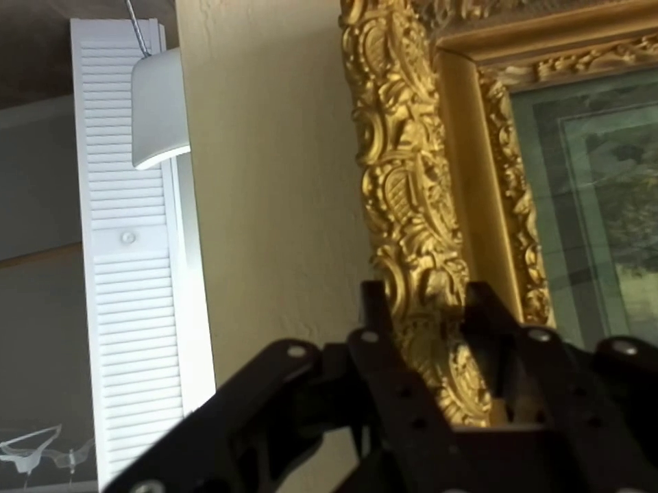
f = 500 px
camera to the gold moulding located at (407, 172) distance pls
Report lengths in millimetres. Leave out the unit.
166
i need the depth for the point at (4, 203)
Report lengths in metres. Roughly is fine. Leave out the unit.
2.05
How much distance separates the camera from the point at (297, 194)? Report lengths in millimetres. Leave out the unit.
241
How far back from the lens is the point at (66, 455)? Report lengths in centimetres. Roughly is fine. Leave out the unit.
175
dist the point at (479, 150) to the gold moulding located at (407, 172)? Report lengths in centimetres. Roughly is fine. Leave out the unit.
4
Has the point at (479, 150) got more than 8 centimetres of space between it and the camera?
Yes
